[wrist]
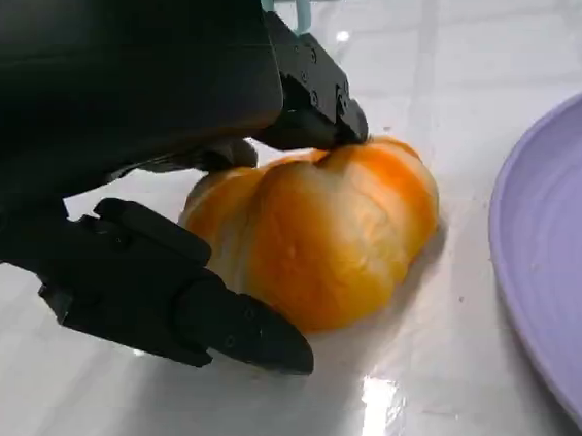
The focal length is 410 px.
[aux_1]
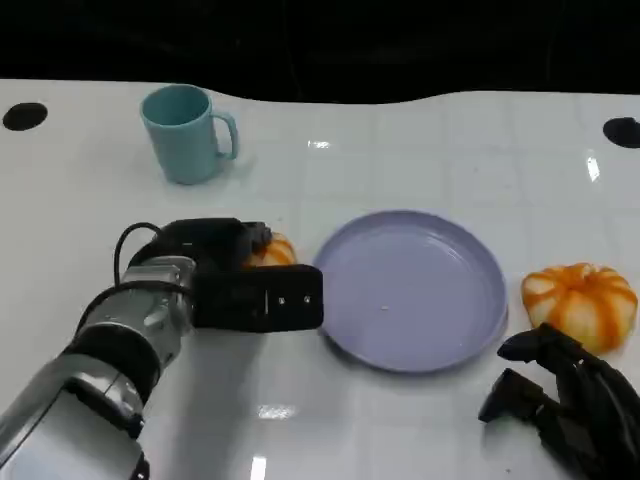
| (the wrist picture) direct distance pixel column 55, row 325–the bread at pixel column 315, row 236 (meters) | 0.14 |
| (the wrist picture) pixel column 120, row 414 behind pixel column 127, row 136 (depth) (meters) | 0.08 |
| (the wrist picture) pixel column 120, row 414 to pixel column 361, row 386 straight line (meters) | 0.09 |
